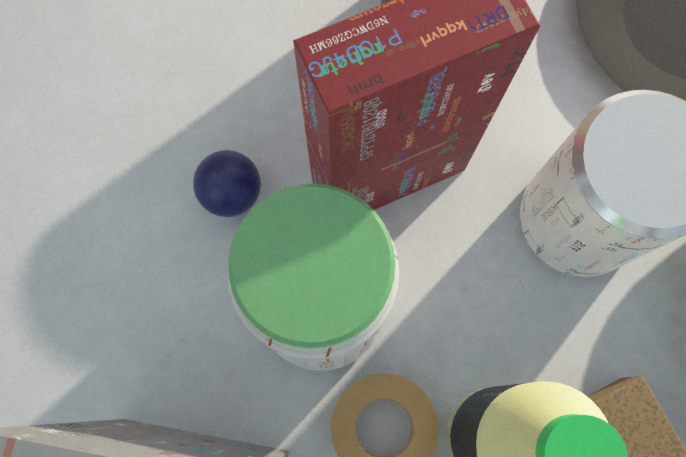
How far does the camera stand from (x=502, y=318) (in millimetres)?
424

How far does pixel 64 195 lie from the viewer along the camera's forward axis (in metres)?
0.442

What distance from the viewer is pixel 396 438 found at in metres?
0.407

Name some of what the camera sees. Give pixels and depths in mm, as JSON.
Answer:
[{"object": "jar", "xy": [314, 275], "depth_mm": 285}]

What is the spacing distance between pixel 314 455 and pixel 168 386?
93 mm

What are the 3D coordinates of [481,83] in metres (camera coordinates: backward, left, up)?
(-0.308, -0.060, 0.063)

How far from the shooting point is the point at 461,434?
358 millimetres

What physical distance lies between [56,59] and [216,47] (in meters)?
0.105

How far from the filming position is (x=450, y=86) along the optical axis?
0.294 metres

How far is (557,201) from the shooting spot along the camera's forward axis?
36.3cm

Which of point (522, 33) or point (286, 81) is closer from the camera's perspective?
point (522, 33)

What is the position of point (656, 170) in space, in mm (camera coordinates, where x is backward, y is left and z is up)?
(-330, -145, 27)

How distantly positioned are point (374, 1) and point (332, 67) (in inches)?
8.87

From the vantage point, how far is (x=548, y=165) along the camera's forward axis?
0.384m

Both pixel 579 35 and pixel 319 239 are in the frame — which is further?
pixel 579 35

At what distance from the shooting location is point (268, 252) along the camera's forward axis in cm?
28.8

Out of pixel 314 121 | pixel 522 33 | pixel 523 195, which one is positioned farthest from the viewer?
pixel 523 195

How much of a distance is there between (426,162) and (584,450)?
180mm
